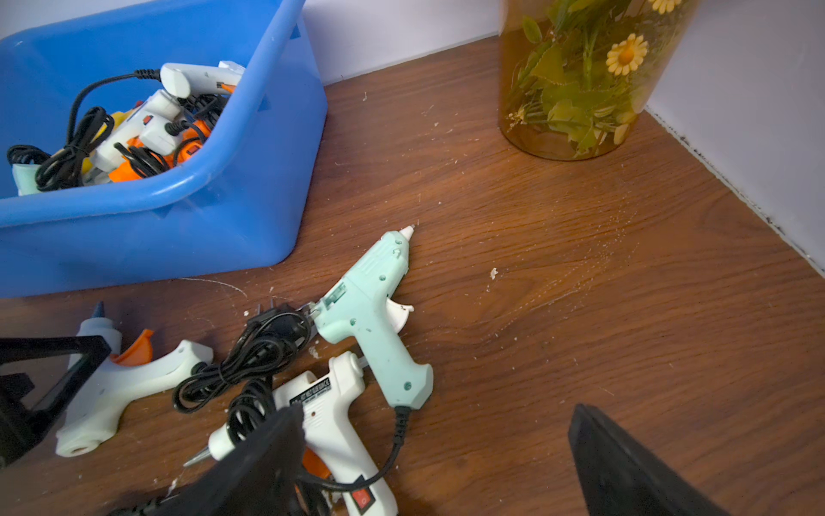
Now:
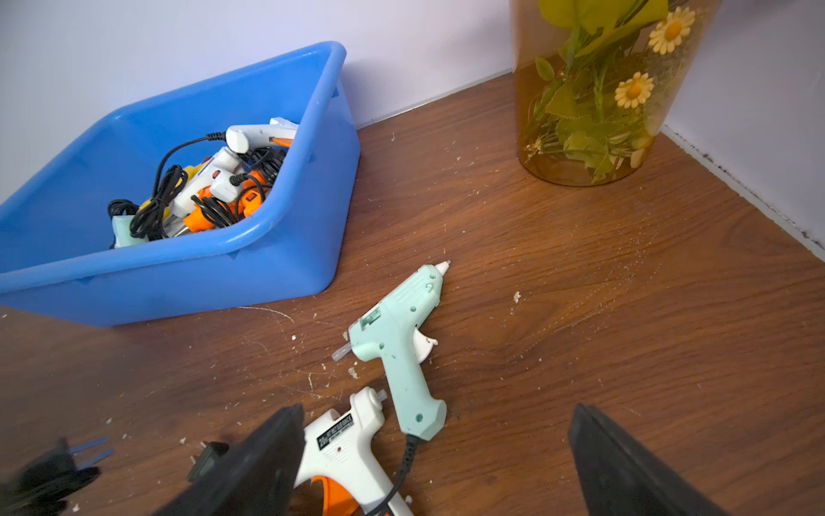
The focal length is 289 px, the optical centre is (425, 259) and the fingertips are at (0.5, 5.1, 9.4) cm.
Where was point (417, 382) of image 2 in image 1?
[398, 351]
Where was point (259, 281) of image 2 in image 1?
[202, 247]
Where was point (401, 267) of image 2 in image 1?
[370, 239]
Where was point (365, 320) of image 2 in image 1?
[330, 298]
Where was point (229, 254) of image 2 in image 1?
[156, 211]
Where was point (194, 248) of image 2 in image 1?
[109, 201]
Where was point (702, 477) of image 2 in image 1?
[670, 455]
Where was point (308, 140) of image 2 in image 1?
[259, 81]
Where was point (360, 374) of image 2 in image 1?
[322, 354]
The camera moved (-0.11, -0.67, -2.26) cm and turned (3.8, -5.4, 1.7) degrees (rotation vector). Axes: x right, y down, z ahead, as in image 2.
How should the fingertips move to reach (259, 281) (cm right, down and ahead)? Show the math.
Same point in image 1: (202, 247)
Lens distortion: small
With the camera's turn undone = (202, 247) rotated by (-3.8, 5.4, -1.7) degrees = (243, 272)
Disparity in x = 243 - 259 = -16 px
Pixels from centre = 243 - 425 = -182 px
Depth = (focal length * move right - pixels from centre * move ahead) / disparity = (289 * (-0.11) - (-182) * (-2.26)) / (-16) = (-31.79 - 411.32) / (-16) = -443.11 / (-16) = 27.7 cm
Right of the camera = (x - centre x) * depth / focal length = (259 - 425) * 27.7 / 289 = -15.9 cm
Down from the camera = (y - centre y) * depth / focal length = (281 - 259) * 27.7 / 289 = 2.1 cm
Offset = (right, down, depth) - fingertips = (-15.9, 2.1, 27.7) - (0.5, 5.1, 9.4) = (-16.4, -3.0, 18.3) cm
Between the fingers? no
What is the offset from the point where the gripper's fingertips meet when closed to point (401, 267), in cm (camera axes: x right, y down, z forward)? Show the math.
Same point in image 1: (370, 239)
Lens distortion: small
With the camera's turn undone = (370, 239) rotated by (-3.8, 5.4, -1.7) degrees = (398, 260)
Disparity in y = 260 - 267 = -7 px, too small to triangulate
Estimated depth ≈ 31.5 cm
Right of the camera = (x - centre x) * depth / focal length = (401 - 425) * 31.5 / 289 = -2.6 cm
Down from the camera = (y - centre y) * depth / focal length = (267 - 259) * 31.5 / 289 = 0.9 cm
Offset = (right, down, depth) - fingertips = (-2.6, 0.9, 31.5) - (0.5, 5.1, 9.4) = (-3.1, -4.2, 22.1) cm
Between the fingers? no
